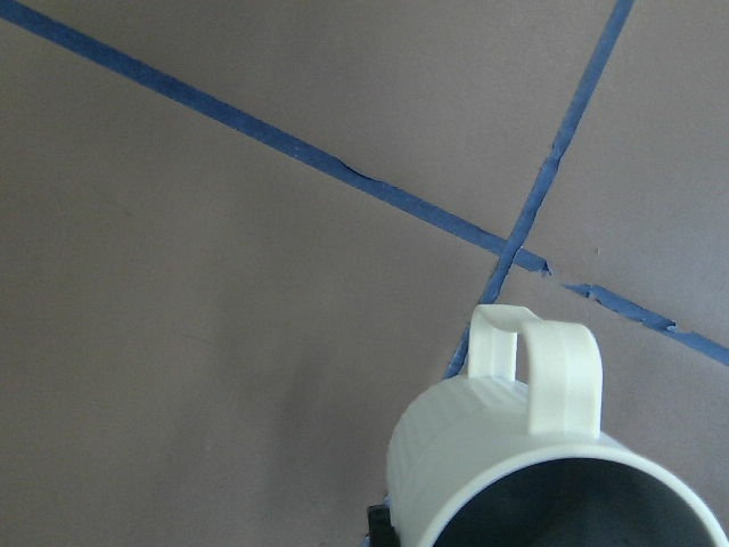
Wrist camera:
[request] How far is the surface at [706, 202] from me, looking through this camera?
[reply] 32.7 centimetres.
[request] distance from camera to the surface at [451, 227]?
[reply] 30.1 centimetres.
[request] The surface at [177, 203] is how far from the camera?
[reply] 27.4 centimetres.
[request] Distance from camera to the surface at [485, 489]: does it exceed 30 centimetres? True or false?
[reply] False.
[request] Which of these two is further from the camera: the surface at [633, 432], the surface at [7, 264]?
[reply] The surface at [633, 432].
